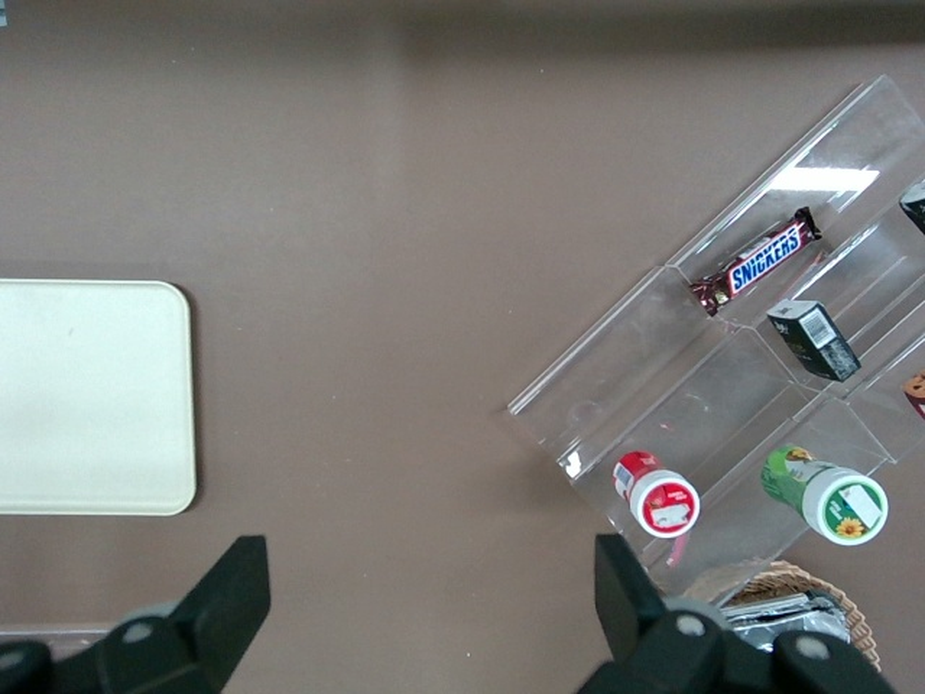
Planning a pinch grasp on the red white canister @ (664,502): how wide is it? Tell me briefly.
In reality, the red white canister @ (664,502) is 4.4 cm wide.
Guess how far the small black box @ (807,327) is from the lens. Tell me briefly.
Looking through the camera, the small black box @ (807,327) is about 47.0 cm away.
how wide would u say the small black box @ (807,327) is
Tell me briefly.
The real-world width of the small black box @ (807,327) is close to 3.9 cm.
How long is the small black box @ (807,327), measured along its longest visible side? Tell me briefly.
The actual length of the small black box @ (807,327) is close to 8.0 cm.
